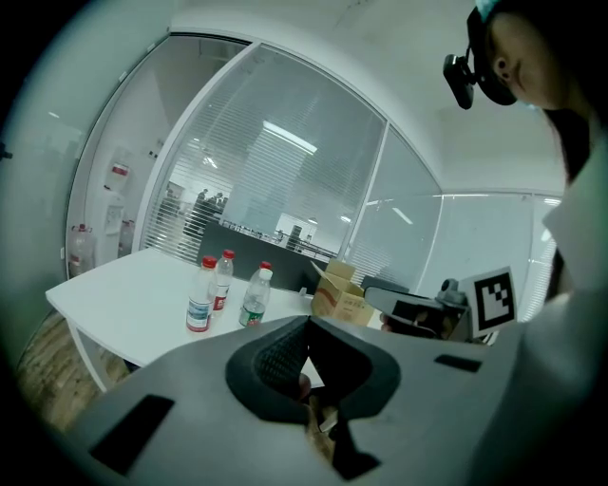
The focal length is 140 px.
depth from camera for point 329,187 90.3 centimetres
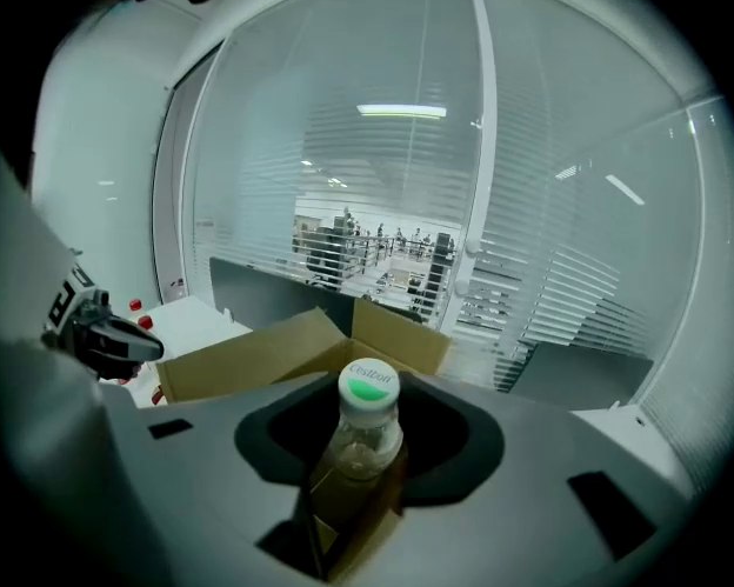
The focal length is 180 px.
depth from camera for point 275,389 6.9 centimetres
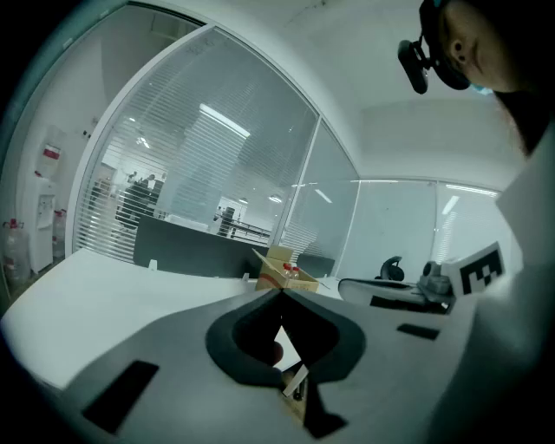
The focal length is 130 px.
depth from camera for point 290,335 8.9 centimetres
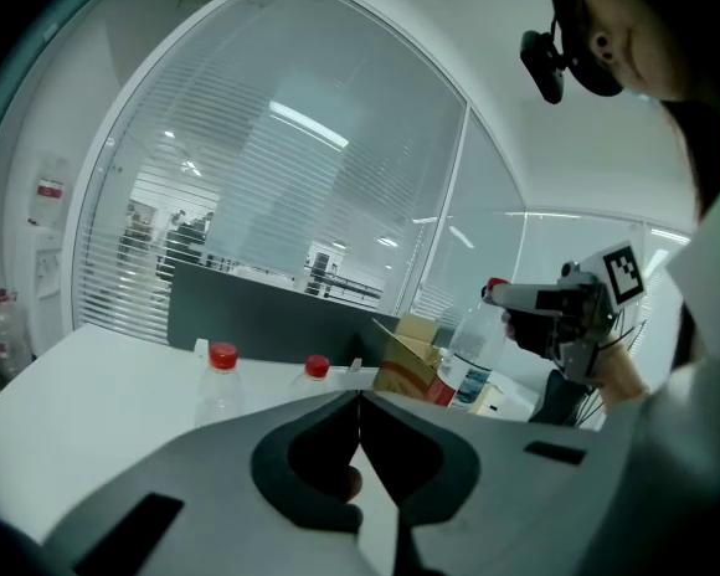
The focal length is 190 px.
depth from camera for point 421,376 42.7 centimetres
